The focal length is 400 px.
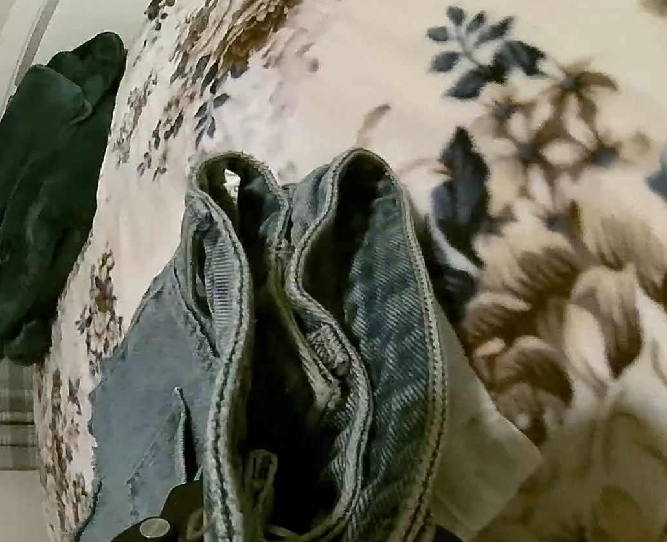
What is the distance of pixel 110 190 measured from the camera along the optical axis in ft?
1.968

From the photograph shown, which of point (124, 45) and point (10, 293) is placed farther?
point (124, 45)

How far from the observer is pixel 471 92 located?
157 mm

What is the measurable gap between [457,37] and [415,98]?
42mm

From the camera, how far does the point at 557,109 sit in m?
0.127

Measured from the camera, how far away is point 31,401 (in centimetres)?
116.1

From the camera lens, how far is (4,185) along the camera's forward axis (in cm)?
72.6

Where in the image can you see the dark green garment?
(36,201)

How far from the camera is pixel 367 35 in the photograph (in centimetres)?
21.7

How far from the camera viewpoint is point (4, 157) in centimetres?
74.1

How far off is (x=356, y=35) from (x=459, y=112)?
0.363 ft

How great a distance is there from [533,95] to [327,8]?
0.191 m

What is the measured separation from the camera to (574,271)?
106 mm

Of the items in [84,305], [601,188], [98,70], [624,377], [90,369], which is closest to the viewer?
[624,377]

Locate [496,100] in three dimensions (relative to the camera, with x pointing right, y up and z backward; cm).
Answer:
(6.9, 7.4, -14.7)

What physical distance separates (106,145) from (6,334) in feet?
1.743

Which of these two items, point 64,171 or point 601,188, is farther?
point 64,171

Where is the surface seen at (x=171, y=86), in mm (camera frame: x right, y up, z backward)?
(-210, 268, -483)
